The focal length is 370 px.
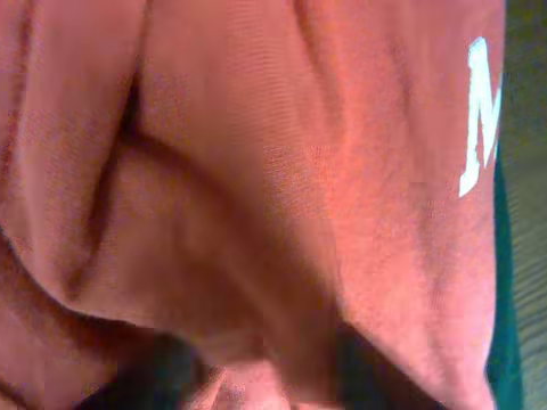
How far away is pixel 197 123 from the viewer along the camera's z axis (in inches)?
3.24

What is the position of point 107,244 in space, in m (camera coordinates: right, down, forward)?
(-0.038, 0.009, 0.082)

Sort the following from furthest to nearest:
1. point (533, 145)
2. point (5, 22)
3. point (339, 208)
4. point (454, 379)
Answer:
point (533, 145)
point (454, 379)
point (339, 208)
point (5, 22)

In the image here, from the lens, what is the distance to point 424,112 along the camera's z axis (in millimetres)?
104

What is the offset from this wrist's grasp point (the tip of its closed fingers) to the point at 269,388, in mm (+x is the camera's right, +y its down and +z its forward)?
(3, 16, 6)

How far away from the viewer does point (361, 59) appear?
9.7 cm

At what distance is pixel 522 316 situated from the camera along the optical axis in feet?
0.52

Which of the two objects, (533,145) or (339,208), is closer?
(339,208)

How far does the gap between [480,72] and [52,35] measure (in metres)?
0.11

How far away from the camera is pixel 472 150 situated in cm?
11.0

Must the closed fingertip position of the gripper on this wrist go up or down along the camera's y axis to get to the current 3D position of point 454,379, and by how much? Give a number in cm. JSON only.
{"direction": "down", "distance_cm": 2.4}

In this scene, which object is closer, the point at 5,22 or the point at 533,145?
the point at 5,22

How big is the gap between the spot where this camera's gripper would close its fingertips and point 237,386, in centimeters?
1.6

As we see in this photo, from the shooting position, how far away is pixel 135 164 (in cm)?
8.3

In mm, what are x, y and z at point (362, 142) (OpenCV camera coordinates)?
(24, -17, 100)

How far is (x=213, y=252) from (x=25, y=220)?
4.1 centimetres

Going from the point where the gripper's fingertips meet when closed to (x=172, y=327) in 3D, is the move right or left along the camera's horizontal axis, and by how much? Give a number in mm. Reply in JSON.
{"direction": "left", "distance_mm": 21}

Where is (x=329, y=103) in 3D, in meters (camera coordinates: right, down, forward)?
(0.014, -0.026, 0.094)

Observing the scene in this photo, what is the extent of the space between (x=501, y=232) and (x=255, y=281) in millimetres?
107

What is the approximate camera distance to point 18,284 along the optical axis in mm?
79

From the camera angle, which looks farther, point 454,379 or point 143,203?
point 454,379

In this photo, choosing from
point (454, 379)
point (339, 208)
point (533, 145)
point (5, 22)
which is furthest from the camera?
point (533, 145)

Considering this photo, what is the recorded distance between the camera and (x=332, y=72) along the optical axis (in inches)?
3.69

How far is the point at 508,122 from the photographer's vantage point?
14.3cm

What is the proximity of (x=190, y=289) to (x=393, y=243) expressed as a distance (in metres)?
0.06

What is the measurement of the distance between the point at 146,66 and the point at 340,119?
0.160ft

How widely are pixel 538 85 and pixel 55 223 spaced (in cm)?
17.2
